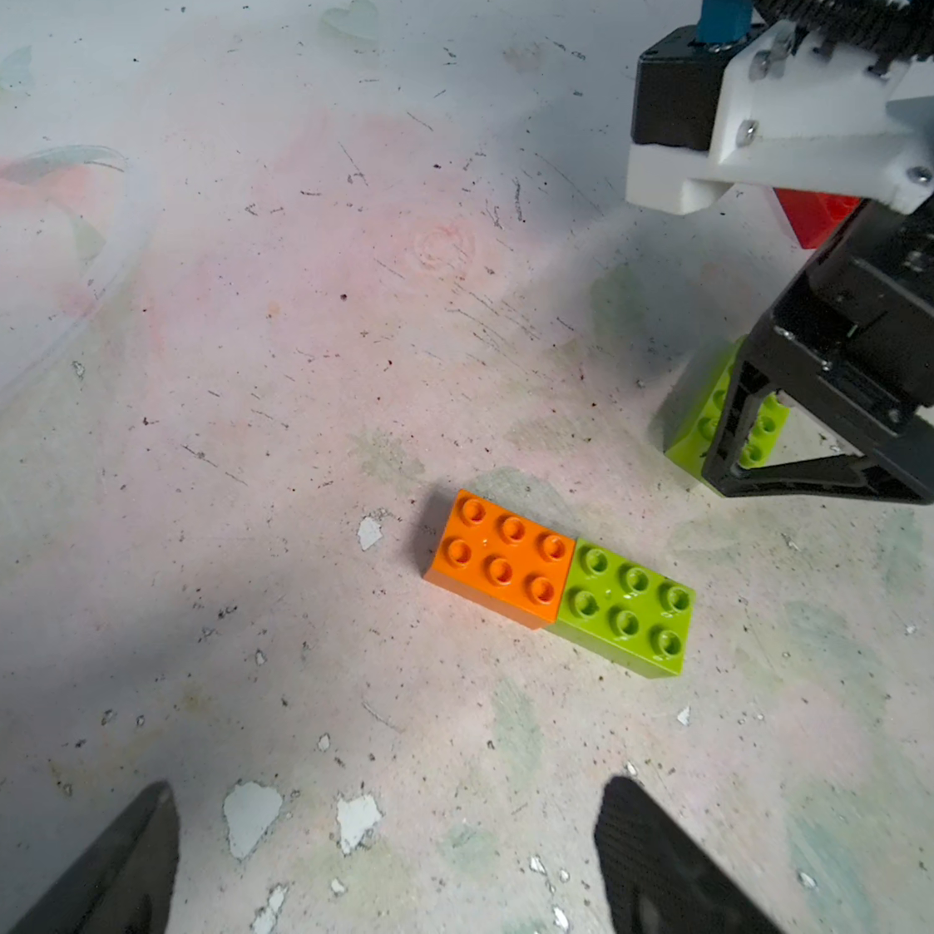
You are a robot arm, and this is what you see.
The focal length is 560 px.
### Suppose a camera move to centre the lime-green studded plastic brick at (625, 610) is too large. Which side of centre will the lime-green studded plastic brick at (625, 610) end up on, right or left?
left

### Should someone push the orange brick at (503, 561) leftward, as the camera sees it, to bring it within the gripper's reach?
yes

